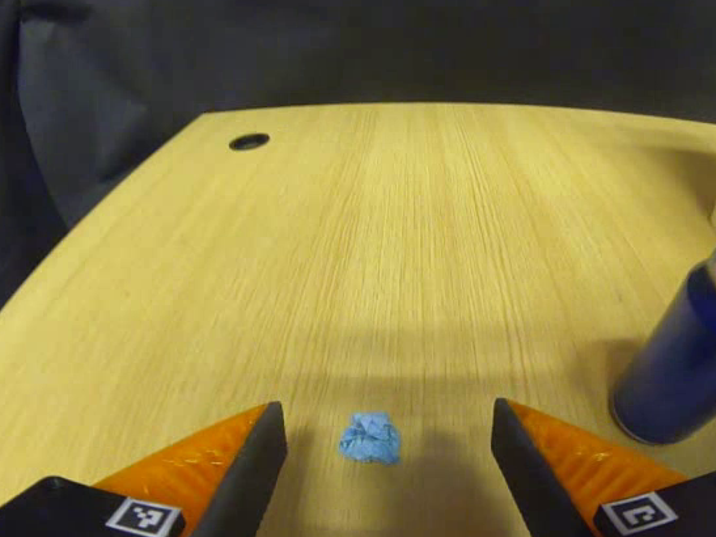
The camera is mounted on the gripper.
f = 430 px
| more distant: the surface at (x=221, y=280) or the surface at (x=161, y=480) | the surface at (x=221, y=280) |
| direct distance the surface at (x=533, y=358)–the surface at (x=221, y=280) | 213 mm |
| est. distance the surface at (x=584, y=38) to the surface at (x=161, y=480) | 619 mm |
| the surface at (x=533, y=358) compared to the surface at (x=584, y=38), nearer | the surface at (x=533, y=358) |
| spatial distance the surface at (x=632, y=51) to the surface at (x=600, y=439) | 573 mm |
